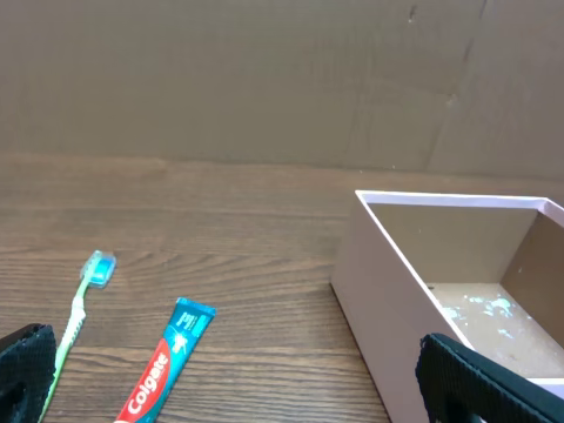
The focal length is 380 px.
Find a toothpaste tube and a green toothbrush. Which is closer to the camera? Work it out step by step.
Toothpaste tube: at (193, 315), depth ≈ 31.5 cm
Green toothbrush: at (99, 266), depth ≈ 35.8 cm
Comparison: 31.5 < 35.8
Answer: toothpaste tube
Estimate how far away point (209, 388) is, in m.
0.268
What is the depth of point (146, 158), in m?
0.609
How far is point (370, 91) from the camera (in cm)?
56.9
